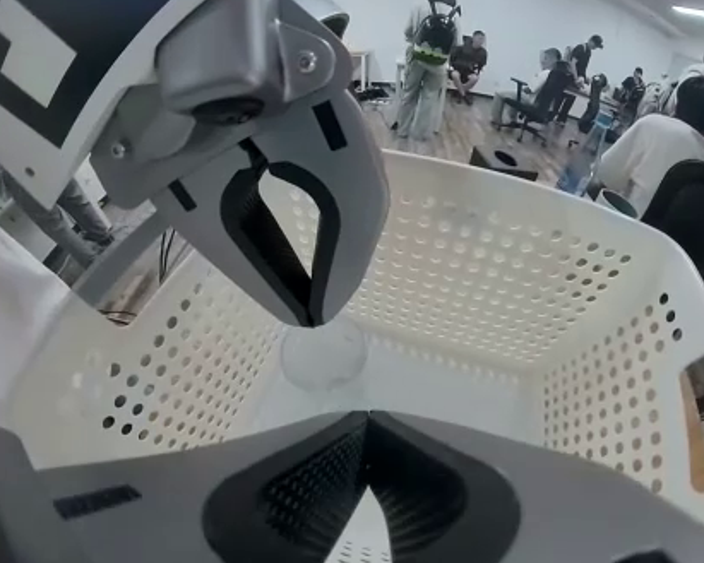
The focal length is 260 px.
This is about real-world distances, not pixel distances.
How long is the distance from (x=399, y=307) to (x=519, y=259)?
13.2 centimetres

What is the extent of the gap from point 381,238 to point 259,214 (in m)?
0.12

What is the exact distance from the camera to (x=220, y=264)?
0.12 metres

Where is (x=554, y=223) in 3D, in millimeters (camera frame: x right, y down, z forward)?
(140, -41, 150)

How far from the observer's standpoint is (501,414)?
0.24 metres

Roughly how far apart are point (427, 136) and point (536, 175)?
2.73 m

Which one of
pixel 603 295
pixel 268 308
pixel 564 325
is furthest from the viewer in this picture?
pixel 564 325

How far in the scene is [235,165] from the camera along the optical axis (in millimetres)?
87

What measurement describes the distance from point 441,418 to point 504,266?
6.89 inches

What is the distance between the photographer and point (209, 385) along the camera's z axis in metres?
0.21

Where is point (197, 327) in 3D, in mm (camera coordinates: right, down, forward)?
(-121, 36, 188)

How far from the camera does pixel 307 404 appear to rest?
272mm

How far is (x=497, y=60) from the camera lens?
3.26 m

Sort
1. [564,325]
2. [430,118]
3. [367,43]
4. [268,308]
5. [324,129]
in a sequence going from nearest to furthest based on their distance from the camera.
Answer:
[324,129]
[268,308]
[564,325]
[430,118]
[367,43]

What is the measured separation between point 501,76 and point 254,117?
18.111 feet

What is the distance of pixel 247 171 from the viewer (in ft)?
0.30

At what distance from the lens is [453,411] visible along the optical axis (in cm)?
25.5

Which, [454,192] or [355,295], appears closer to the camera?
[454,192]

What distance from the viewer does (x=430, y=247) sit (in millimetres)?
205

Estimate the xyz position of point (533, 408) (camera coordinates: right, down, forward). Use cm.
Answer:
(20.5, 14.5, 23.9)

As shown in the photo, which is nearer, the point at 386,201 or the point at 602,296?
the point at 386,201

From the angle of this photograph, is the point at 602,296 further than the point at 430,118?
No

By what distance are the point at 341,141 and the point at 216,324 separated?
18.7 cm
